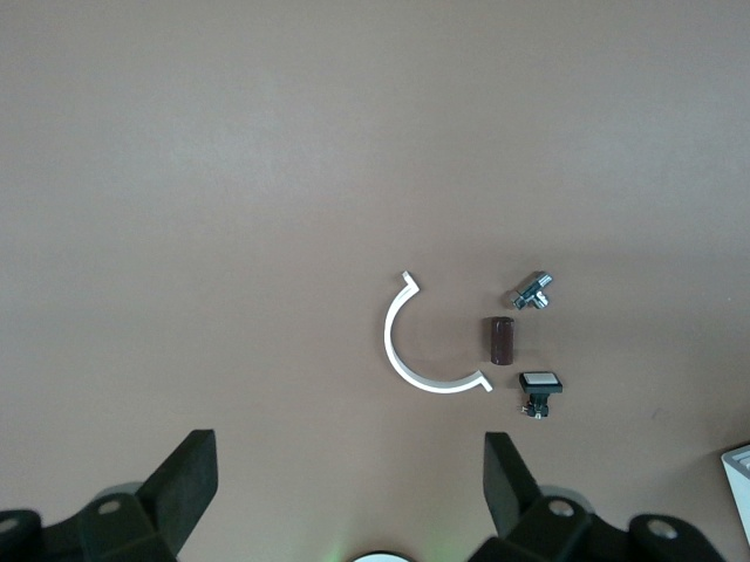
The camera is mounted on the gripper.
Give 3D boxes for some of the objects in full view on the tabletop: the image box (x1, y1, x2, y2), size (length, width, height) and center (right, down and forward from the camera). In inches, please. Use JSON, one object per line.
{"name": "white curved plastic part", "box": [384, 272, 492, 393], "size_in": [7.7, 3.7, 0.9], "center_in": [2.6, 3.6, 24.4]}

